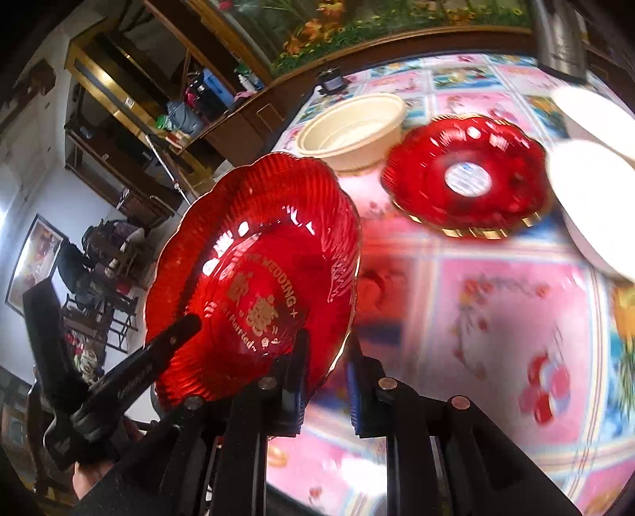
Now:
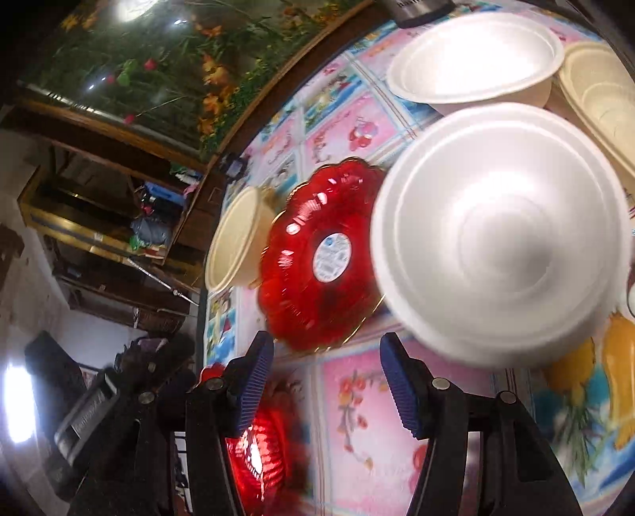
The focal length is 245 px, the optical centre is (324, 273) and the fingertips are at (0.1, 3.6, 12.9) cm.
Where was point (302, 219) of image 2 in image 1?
[445, 140]
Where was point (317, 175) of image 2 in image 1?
[472, 119]
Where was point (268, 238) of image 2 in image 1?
[404, 138]
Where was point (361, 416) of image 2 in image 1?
[483, 319]
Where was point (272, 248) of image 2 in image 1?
[408, 145]
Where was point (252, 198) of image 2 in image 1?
[394, 101]
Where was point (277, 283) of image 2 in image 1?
[408, 171]
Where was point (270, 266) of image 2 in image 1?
[403, 157]
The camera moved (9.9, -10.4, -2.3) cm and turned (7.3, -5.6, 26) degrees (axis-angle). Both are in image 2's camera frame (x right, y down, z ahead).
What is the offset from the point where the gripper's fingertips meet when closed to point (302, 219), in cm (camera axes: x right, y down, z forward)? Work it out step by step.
In image 1: (445, 140)
Lens distortion: too large to triangulate
Depth ~ 23.4 cm
Right of the camera = (x - centre x) * depth / focal length = (302 - 324) * 23.4 / 245 = -2.1 cm
Down from the camera = (y - centre y) * depth / focal length = (219 - 273) * 23.4 / 245 = -5.2 cm
Offset = (right, down, depth) - fingertips = (-2.1, -5.2, 23.4) - (0.1, 3.6, 12.9) = (-2.2, -8.8, 10.5) cm
Would closing now pinch that exact spot? no
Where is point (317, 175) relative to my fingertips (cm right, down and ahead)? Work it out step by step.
In image 1: (472, 119)
Lens distortion: too large to triangulate
Depth ~ 21.0 cm
Right of the camera ~ -0.6 cm
Down from the camera ~ -8.9 cm
Offset = (right, down, depth) - fingertips = (-0.6, -8.9, 21.0) - (0.1, 3.6, 12.9) = (-0.7, -12.5, 8.1) cm
Would closing now pinch that exact spot? no
